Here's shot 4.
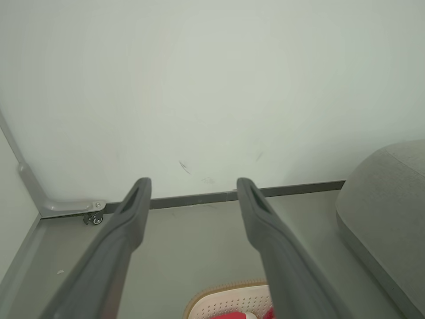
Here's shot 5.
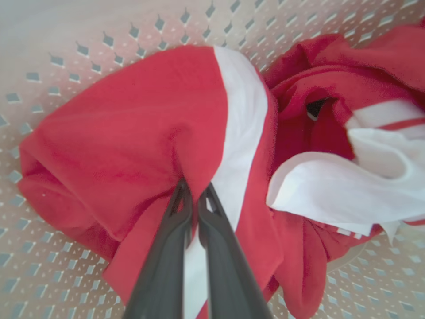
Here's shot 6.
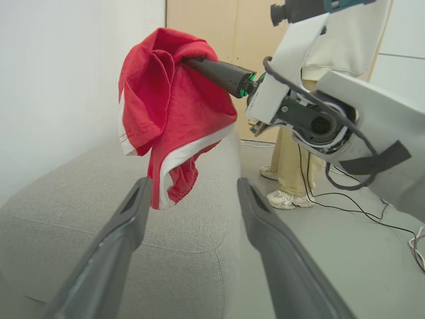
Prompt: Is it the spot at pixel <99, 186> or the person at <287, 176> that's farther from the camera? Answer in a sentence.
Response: It's the person at <287, 176>.

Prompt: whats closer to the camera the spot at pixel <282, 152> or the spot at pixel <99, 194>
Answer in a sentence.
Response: I'd say the spot at pixel <99, 194>.

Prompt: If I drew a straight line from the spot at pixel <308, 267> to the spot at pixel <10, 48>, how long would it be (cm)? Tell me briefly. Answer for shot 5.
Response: Close to 20.9 cm.

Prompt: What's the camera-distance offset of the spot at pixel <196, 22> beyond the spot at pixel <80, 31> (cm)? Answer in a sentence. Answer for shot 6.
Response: My estimate is 86.2 cm.

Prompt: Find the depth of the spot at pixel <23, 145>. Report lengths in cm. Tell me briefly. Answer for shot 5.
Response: Looks like 9.4 cm.

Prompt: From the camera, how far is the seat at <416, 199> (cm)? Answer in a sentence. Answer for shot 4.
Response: The depth is 43.7 cm.

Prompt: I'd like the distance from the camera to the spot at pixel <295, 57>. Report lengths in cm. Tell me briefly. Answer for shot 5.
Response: Estimated at 15.6 cm.

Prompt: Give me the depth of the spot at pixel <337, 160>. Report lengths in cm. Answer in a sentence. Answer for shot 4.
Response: That's 83.6 cm.

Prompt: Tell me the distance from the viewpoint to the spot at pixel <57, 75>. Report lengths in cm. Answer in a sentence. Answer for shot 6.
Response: It's 75.5 cm away.

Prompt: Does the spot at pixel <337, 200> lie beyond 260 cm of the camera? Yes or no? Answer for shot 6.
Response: no

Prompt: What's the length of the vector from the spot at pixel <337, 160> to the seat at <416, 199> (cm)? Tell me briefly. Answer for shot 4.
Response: Approximately 41.1 cm.

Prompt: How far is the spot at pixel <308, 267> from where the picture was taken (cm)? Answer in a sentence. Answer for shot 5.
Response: It's about 15.7 cm away.

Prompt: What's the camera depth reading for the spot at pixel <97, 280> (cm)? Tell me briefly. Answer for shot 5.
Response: Looks like 14.8 cm.

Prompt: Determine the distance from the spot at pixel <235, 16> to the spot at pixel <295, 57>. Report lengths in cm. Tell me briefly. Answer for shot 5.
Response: 6.6 cm or so.

